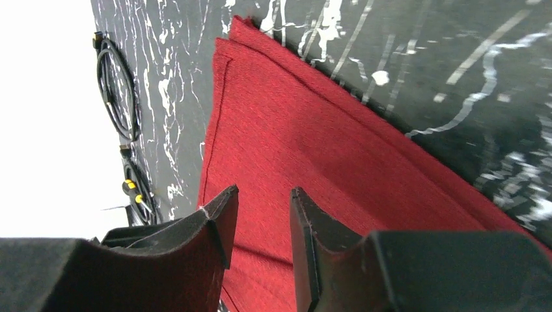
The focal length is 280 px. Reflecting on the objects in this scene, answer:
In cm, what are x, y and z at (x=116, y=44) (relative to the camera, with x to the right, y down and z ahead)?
(-22.9, -16.4, 40.0)

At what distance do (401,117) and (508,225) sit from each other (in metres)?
0.06

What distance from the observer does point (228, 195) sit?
0.13 meters

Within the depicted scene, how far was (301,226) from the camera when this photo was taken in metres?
0.10

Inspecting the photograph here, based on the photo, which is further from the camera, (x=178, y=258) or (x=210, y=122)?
(x=210, y=122)

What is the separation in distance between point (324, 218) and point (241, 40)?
134 mm

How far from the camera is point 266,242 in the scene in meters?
0.23

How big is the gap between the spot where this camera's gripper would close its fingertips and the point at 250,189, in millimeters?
82

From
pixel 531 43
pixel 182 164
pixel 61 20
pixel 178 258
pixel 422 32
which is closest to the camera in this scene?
pixel 178 258

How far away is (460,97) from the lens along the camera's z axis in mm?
104

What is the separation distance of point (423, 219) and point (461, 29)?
3.06 inches

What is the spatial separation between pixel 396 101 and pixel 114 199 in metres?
0.67

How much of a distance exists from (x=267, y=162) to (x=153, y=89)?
0.692 feet

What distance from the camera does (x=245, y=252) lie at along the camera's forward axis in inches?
10.22

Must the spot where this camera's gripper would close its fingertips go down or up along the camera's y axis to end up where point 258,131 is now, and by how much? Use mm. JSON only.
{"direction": "up", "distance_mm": 37}

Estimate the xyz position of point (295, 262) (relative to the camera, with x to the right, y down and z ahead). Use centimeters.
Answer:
(0.8, 4.5, 12.2)

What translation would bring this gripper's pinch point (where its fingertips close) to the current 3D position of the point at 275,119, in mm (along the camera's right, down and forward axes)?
(7, -43, 34)

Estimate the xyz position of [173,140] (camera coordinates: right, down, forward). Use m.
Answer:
(-0.122, -0.022, 0.334)

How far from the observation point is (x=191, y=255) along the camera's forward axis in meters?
0.07

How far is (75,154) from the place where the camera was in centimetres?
53.3

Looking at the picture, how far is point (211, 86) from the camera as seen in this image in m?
0.23

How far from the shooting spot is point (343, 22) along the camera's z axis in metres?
0.13

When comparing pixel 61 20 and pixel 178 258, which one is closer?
pixel 178 258

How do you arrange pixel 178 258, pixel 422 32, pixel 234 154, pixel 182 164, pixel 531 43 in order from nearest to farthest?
pixel 178 258 → pixel 531 43 → pixel 422 32 → pixel 234 154 → pixel 182 164

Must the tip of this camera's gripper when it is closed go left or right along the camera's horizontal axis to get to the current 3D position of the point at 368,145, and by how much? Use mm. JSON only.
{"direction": "right", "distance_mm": 52}

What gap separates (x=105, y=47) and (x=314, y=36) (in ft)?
1.39
